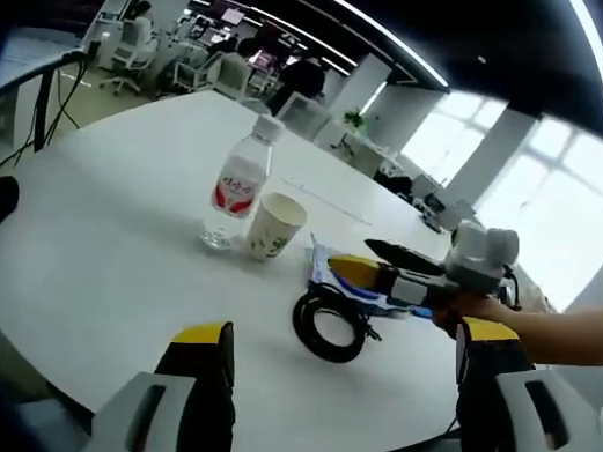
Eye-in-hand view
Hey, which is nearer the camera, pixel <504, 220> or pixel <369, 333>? Pixel <369, 333> is nearer the lens.
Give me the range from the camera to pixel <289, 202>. It's 349 millimeters away.
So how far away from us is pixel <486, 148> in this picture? 2527 millimeters or so.
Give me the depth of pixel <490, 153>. Estimated at 2460 millimeters.
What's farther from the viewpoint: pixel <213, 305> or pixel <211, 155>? Pixel <211, 155> lies farther out.
